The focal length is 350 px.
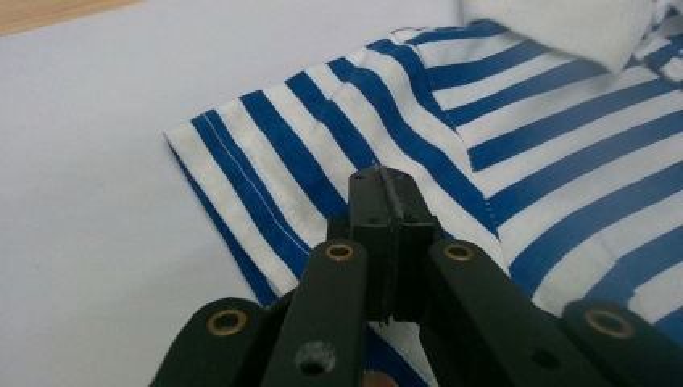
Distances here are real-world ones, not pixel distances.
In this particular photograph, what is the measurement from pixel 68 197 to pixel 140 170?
0.073 ft

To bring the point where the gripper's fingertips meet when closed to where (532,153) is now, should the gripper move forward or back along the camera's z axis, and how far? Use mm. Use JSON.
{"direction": "forward", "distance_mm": 21}

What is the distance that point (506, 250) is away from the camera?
0.099m

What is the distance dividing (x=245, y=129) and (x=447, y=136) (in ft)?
0.238

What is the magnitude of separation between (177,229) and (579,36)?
188 millimetres

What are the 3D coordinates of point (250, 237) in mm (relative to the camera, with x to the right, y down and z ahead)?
(-28, 14, 108)

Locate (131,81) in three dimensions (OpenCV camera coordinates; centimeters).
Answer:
(-8.2, -4.4, 13.5)

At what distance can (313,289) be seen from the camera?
0.204ft

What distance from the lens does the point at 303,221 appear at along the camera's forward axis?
0.368ft

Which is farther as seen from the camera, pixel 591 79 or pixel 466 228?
pixel 591 79

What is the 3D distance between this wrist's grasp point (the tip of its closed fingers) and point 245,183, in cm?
4.3

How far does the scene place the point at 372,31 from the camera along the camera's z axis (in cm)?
15.9

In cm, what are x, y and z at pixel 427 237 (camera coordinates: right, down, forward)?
(2.0, 1.0, 8.0)

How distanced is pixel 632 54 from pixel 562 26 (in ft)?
0.109

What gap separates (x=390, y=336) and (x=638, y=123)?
138mm

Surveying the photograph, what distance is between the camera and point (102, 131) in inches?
4.84

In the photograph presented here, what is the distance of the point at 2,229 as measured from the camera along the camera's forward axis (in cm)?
10.3

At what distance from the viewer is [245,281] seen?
0.331 feet

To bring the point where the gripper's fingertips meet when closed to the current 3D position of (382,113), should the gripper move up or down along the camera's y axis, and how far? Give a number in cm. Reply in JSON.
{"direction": "up", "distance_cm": 3.3}

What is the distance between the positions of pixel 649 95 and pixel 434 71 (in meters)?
0.093

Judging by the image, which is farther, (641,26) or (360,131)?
(641,26)

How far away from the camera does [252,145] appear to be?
0.124 metres

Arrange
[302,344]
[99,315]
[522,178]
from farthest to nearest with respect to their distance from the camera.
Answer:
[522,178] > [99,315] > [302,344]

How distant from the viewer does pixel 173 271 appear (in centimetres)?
10.1

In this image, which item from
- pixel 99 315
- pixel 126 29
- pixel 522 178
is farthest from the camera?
pixel 126 29

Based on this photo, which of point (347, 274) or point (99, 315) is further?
point (99, 315)

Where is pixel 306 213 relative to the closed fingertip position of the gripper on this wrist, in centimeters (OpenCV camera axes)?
(-2.1, 0.4, 0.2)
